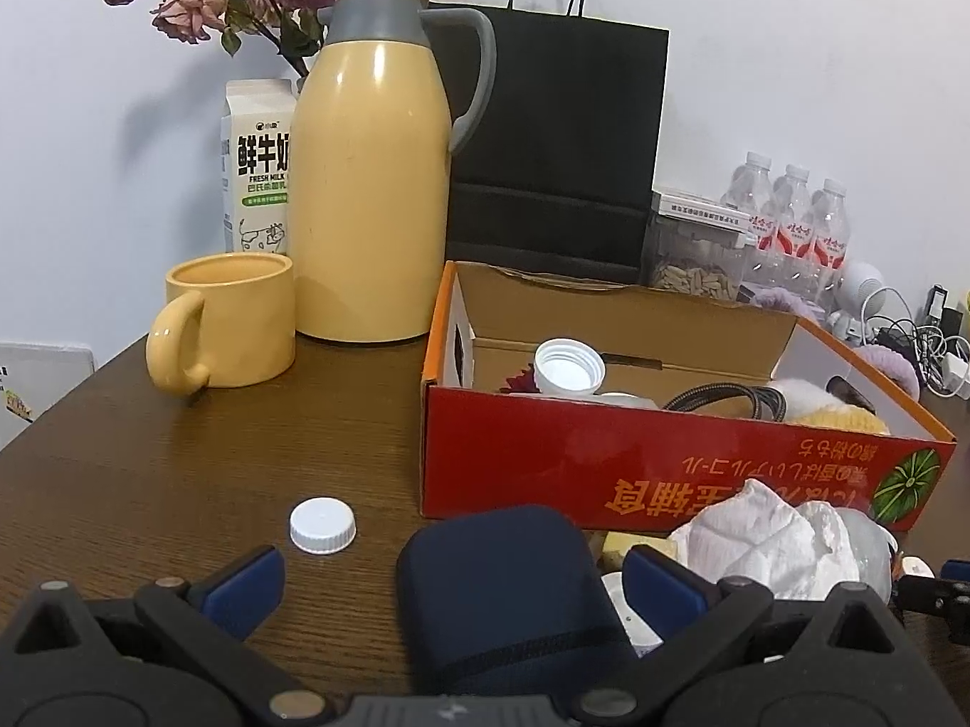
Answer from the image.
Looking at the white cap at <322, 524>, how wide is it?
The real width of the white cap at <322, 524> is roughly 1.2 inches.
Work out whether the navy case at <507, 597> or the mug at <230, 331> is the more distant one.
For the navy case at <507, 597> versus the mug at <230, 331>, the deeper object is the mug.
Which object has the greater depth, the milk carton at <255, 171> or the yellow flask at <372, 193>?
Checking the milk carton at <255, 171> against the yellow flask at <372, 193>, the farther from the camera turns out to be the milk carton.
